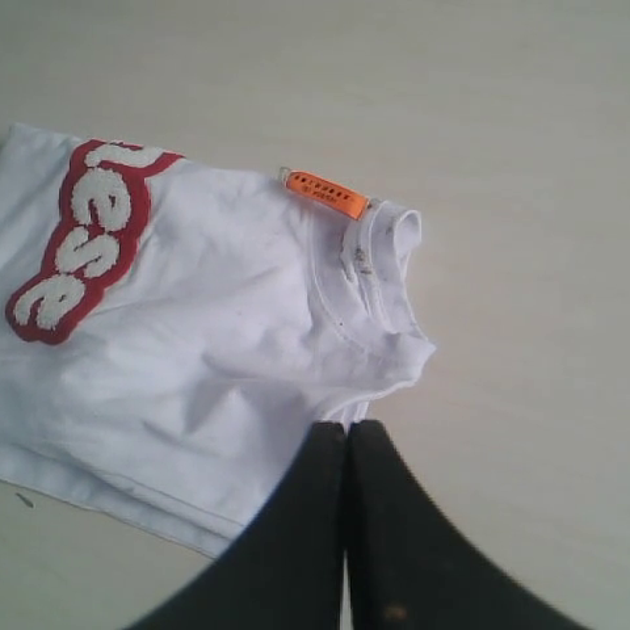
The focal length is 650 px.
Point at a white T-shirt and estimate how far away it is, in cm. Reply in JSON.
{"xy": [147, 315], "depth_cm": 37.4}
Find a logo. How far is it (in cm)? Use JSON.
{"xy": [103, 200], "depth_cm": 40.7}
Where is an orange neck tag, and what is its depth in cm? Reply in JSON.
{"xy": [301, 183], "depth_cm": 39.1}
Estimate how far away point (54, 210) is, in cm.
42.2
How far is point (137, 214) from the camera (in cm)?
40.1
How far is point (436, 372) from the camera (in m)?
0.372
